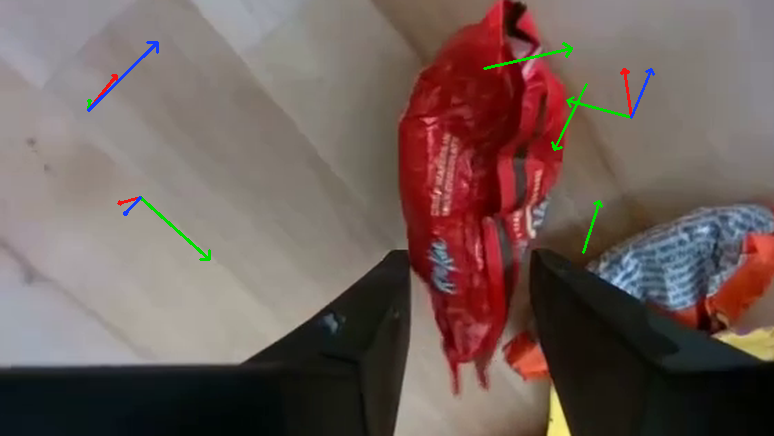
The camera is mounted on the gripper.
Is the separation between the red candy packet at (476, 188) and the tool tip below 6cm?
Yep.
